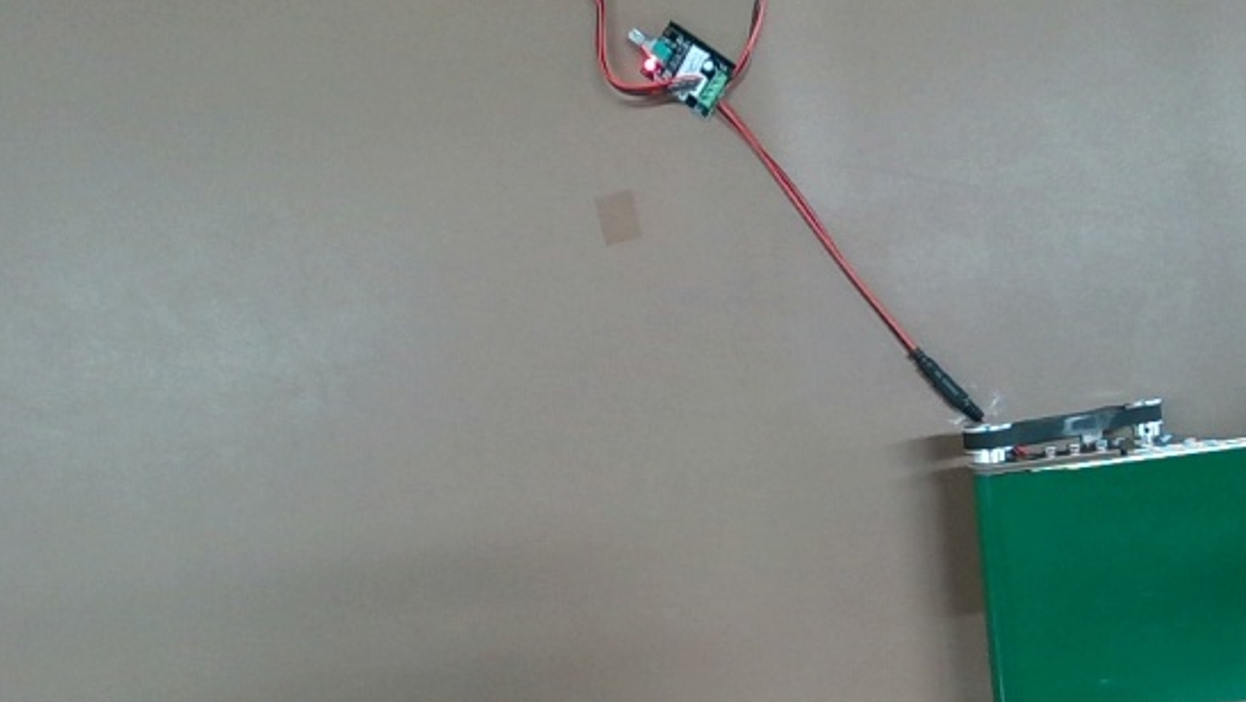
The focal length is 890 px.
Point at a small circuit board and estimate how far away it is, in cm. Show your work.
Location: (677, 55)
Edges: (637, 30), (723, 94)
Size in the image = sqrt((723 - 637)**2 + (94 - 30)**2) = 107 px
Physical size ~ 6.5 cm
Depth = focal length * physical size / size in the image = 890 * 6.5 / 107 = 54.1 cm
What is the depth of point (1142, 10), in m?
0.522
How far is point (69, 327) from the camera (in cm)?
55.9
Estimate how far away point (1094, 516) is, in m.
0.490
